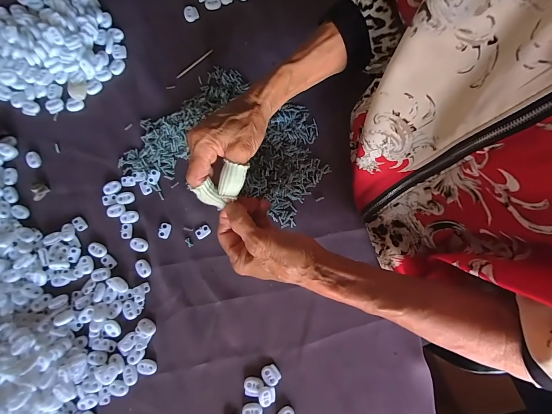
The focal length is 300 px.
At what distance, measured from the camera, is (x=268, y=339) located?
352 millimetres

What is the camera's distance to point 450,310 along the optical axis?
0.892 feet

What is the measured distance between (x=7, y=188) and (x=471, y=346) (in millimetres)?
552

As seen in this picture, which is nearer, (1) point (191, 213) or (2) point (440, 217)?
(2) point (440, 217)

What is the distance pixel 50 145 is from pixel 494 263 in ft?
1.68

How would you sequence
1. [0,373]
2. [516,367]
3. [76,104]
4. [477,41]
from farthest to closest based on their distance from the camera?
[76,104] > [0,373] > [516,367] > [477,41]

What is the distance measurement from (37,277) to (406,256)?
0.44m

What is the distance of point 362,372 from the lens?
1.143 ft

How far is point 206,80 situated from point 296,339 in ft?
1.17

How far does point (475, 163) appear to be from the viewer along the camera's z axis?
230 mm

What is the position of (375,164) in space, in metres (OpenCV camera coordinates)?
(0.107, -0.046, 0.322)

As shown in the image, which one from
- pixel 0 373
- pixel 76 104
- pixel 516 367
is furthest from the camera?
pixel 76 104

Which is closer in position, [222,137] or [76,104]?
[222,137]

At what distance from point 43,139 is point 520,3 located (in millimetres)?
509

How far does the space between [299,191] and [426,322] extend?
0.20 meters

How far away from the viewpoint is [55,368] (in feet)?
1.09

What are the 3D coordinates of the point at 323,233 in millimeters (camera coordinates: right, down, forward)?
(59, 33, 375)

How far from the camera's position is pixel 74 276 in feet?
1.19

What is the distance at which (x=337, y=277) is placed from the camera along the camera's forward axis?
290 mm

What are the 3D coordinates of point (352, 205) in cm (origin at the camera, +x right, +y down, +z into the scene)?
(9.8, -0.2, 38.0)

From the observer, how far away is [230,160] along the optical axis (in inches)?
11.10

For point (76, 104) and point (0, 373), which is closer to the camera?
point (0, 373)

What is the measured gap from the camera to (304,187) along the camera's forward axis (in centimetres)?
38.2
